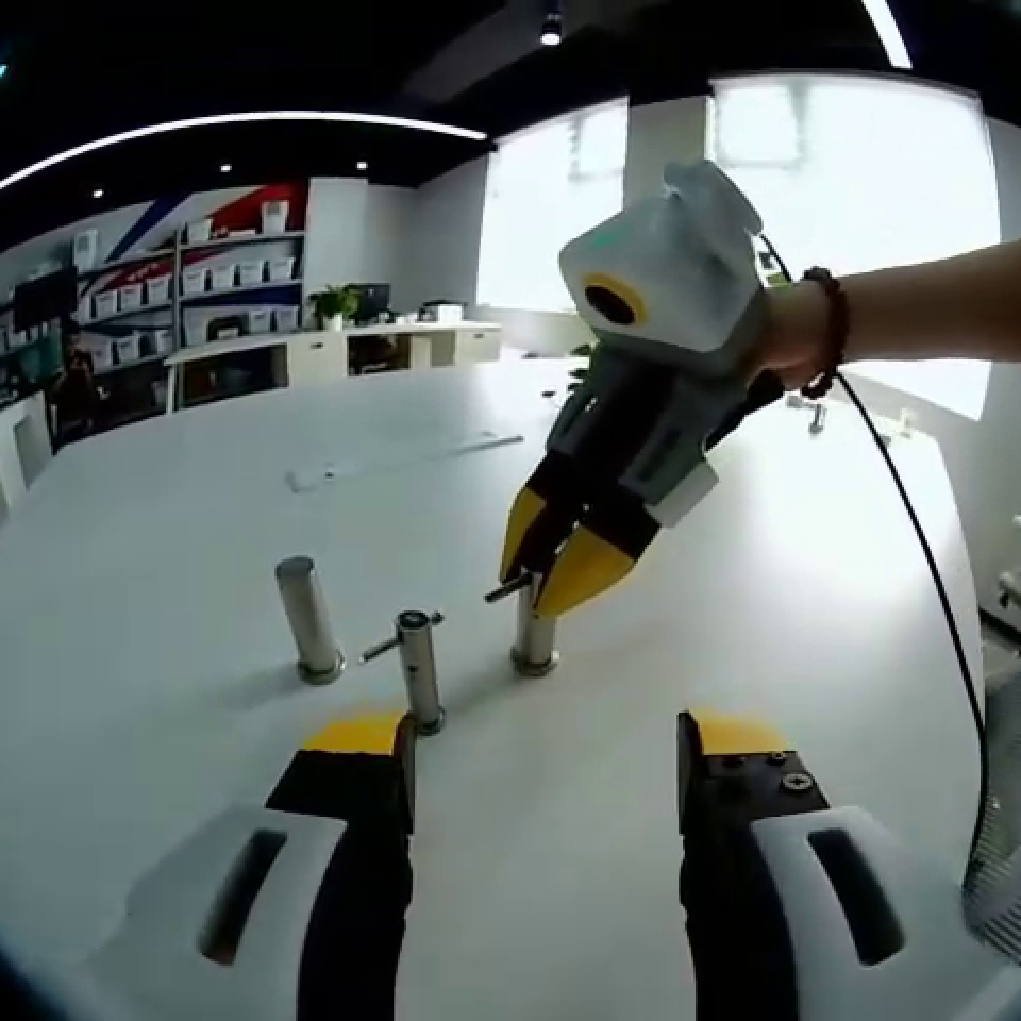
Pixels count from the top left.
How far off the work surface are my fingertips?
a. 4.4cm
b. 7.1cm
b
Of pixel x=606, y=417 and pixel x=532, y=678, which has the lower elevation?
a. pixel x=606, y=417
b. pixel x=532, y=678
b
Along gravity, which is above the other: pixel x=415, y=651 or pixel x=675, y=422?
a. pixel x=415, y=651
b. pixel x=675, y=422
b
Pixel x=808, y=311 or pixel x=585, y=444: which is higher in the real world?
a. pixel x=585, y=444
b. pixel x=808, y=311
b
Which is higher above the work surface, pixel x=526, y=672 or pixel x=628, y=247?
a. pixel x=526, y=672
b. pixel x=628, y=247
b
